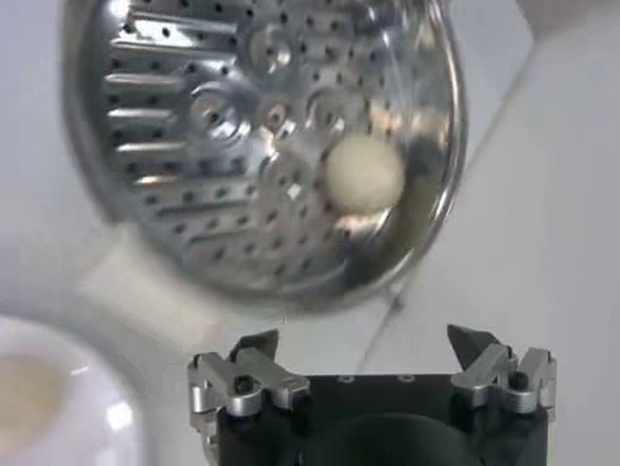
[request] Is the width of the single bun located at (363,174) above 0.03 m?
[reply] yes
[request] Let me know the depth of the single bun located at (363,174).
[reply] 35.0 cm
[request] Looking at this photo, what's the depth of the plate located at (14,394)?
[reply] 36.7 cm
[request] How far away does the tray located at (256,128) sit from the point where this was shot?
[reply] 33.5 cm
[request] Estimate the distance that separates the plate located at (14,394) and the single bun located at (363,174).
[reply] 36.6 cm
